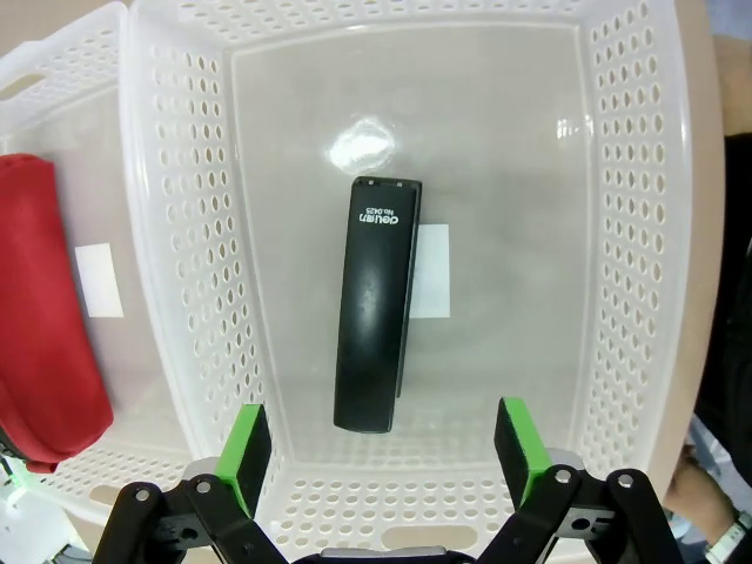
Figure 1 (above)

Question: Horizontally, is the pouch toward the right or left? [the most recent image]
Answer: left

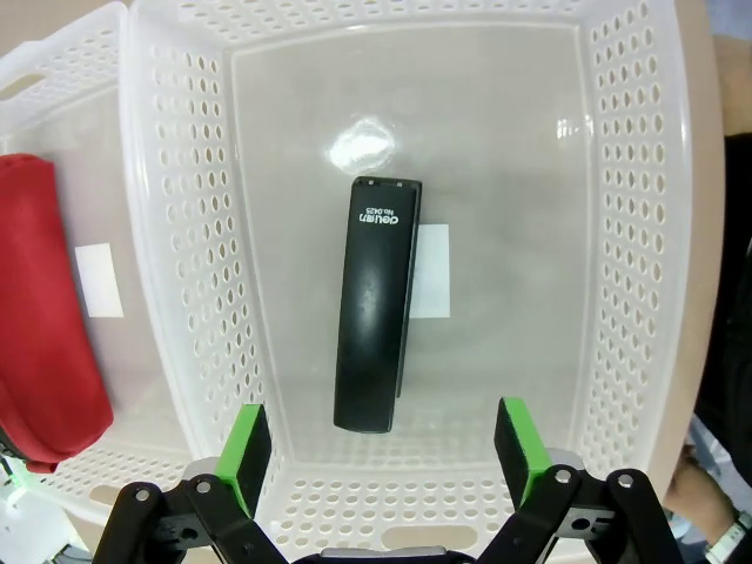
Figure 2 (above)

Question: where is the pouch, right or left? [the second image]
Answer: left

